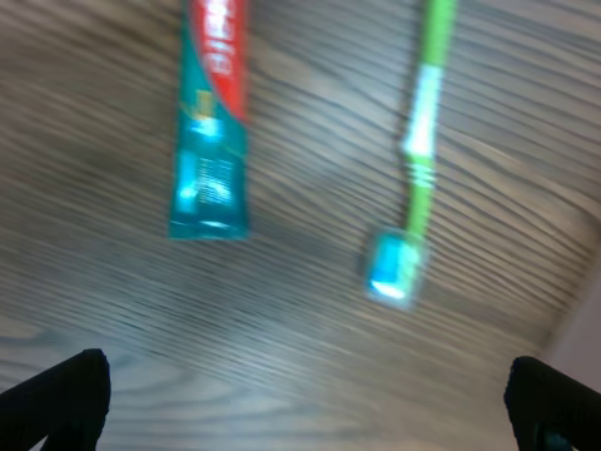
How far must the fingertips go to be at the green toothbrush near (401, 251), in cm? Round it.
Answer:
about 11 centimeters
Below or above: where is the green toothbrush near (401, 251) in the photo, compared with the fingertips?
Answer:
above
